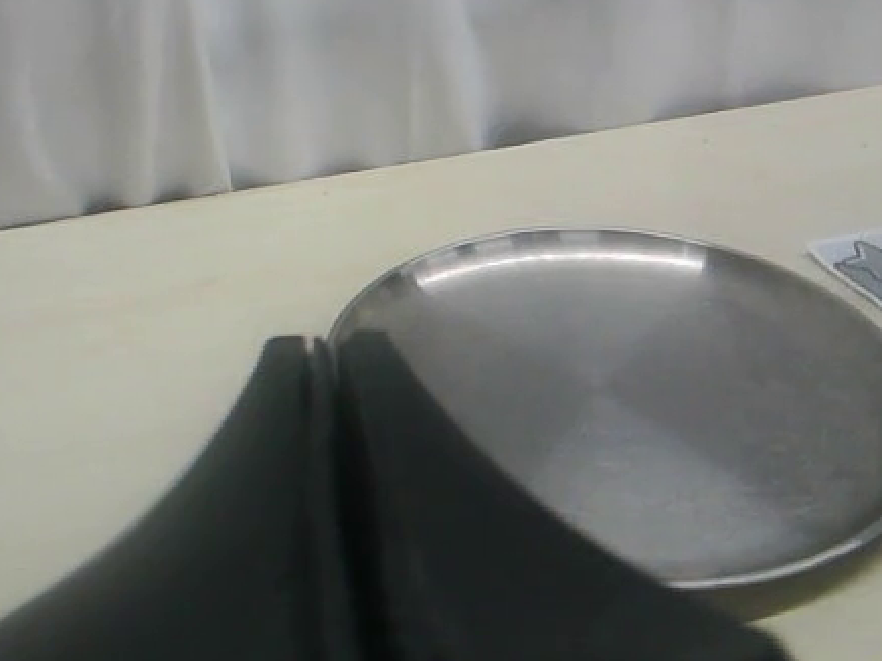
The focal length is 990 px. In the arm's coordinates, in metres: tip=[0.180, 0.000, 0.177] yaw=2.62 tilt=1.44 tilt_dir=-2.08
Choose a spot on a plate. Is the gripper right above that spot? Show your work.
Plate: pixel (876, 421)
Spot straight below the gripper: below the picture
Error right in the picture ≈ 0.213 m
Error up in the picture ≈ 0.226 m
Picture right, in the arm's axes = (cos(yaw), sin(yaw)) = (cos(2.62), sin(2.62)) = (-0.867, 0.498)
Picture up, in the arm's axes = (-sin(yaw), cos(yaw)) = (-0.498, -0.867)
Move = error right * picture right + error up * picture up = 0.213 * (-0.867, 0.498) + 0.226 * (-0.498, -0.867) = (-0.297, -0.090) m
Goal = tip + move = (0.180, 0.000) + (-0.297, -0.090) = (-0.117, -0.090) m
Length of the move = sqrt((-0.297)^2 + (-0.090)^2) = 0.310 m
Lined up (within 0.02 m)? 0.310 >= 0.02, so no
